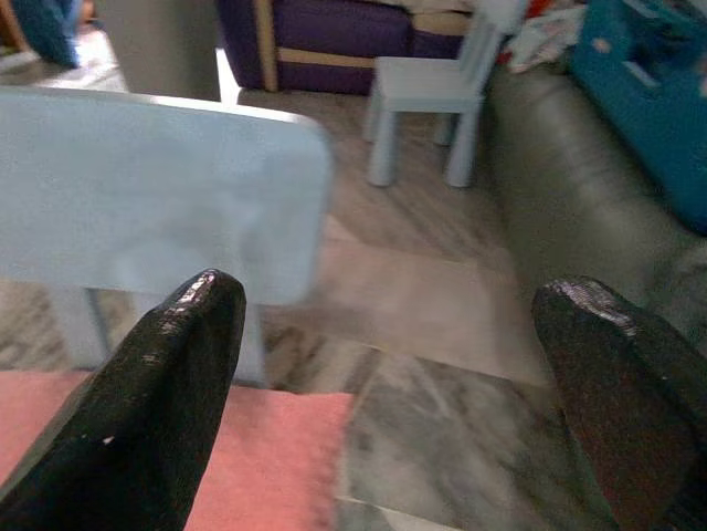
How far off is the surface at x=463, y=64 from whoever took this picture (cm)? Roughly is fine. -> About 126 centimetres.
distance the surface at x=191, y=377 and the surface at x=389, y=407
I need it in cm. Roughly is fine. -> About 84 centimetres.
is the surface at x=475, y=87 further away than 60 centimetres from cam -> Yes.
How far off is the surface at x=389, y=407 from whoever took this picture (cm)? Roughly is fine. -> About 87 centimetres.
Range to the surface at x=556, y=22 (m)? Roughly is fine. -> About 0.98 metres.
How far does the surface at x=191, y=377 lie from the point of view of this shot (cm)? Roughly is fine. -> About 7 centimetres.
